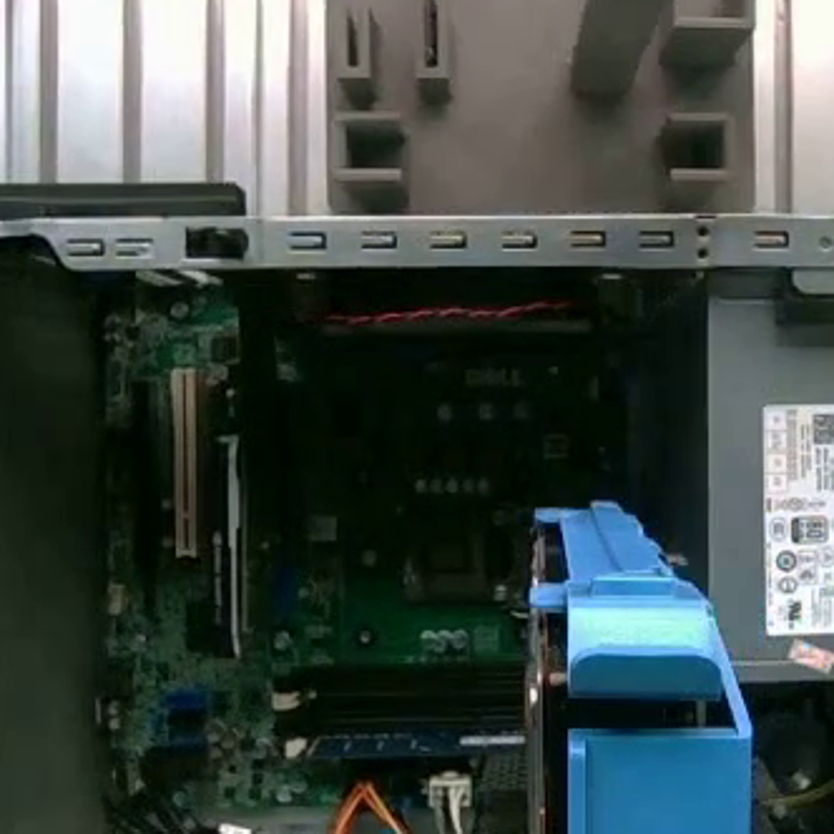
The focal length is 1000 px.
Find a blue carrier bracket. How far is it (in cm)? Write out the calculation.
Location: (661, 795)
Opposite edges: (569, 743), (749, 727)
Apparent size = √((749 - 569)² + (743 - 727)²) = 181 px
Real size ≈ 2.0 cm
Distance from the camera = focal length × real size / apparent size = 1000 × 2.0 / 181 = 11.0 cm
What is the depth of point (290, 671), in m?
0.462
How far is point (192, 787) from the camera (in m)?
0.459
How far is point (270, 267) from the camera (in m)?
0.311
